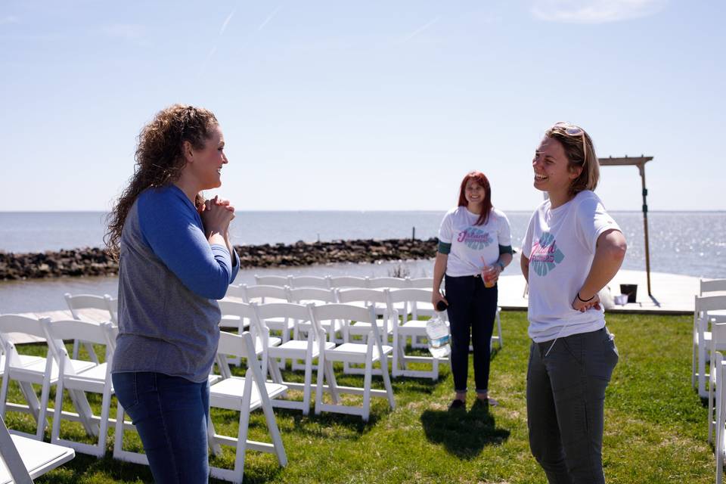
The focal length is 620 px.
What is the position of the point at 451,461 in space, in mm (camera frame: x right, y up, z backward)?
(586, -1449, -4078)

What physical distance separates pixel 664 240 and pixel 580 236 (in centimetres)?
7908

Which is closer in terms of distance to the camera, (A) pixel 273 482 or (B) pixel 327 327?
(A) pixel 273 482

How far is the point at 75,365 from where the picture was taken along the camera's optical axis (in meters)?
4.71

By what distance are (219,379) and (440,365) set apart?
261 cm

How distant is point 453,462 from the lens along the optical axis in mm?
4066

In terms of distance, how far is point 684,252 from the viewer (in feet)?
161

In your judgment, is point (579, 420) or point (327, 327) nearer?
point (579, 420)

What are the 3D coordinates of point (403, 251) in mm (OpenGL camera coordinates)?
(2460, -575, -37594)

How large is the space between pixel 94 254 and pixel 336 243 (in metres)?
14.5

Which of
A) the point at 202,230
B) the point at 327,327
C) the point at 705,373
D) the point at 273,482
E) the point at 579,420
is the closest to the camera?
the point at 202,230

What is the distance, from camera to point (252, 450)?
429 centimetres

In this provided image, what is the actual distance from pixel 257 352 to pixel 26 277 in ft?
76.9

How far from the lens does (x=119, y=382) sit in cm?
202

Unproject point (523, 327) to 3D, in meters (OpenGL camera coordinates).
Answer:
(2.28, -1.21, -8.77)

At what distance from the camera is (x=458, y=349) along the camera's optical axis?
17.0ft

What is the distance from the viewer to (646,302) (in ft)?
35.0

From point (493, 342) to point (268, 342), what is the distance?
11.7ft

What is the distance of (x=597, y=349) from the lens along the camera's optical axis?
2572mm

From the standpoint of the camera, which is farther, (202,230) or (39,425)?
(39,425)

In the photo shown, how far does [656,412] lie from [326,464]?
2771mm

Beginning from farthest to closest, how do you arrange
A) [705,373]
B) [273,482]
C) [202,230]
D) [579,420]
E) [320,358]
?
[705,373] > [320,358] > [273,482] > [579,420] > [202,230]

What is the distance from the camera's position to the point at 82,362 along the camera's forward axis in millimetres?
4809
